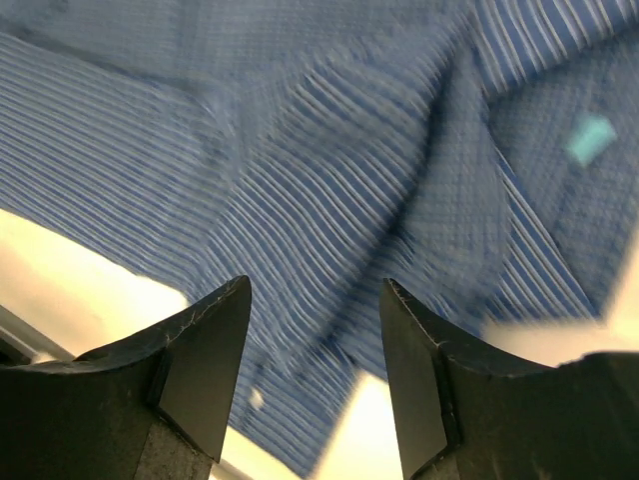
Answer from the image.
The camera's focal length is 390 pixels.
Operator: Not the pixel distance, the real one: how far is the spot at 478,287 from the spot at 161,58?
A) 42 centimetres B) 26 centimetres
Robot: B)
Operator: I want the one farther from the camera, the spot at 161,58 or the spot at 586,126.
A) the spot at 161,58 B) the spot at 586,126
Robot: A)
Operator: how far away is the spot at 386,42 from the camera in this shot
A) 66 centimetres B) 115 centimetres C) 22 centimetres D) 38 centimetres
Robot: C)
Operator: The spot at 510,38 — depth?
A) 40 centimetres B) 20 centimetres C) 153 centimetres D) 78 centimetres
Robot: B)
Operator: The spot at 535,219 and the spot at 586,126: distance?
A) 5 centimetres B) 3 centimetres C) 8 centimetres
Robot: A)
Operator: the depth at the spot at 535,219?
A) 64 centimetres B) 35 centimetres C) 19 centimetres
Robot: C)
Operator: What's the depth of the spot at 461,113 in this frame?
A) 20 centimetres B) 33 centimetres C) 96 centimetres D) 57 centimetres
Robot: A)
